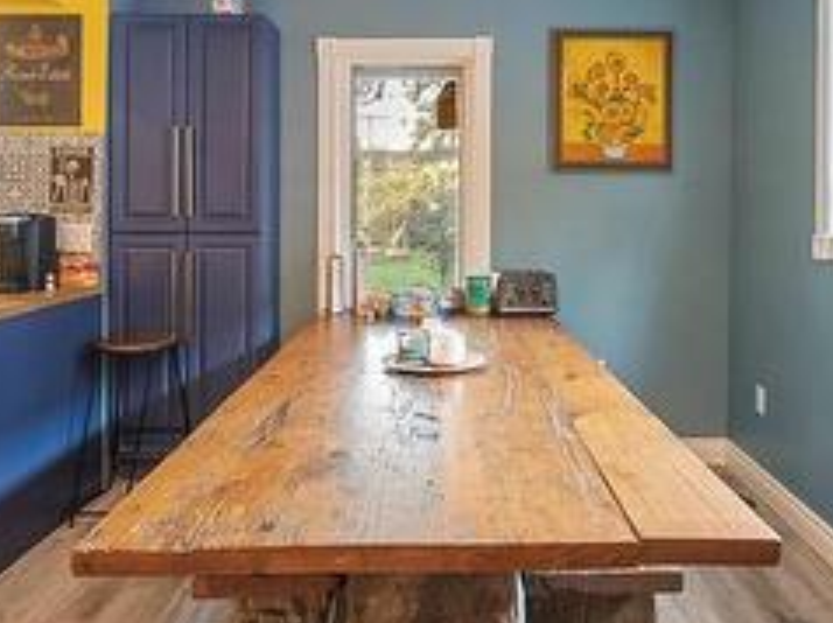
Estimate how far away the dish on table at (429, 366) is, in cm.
214.3
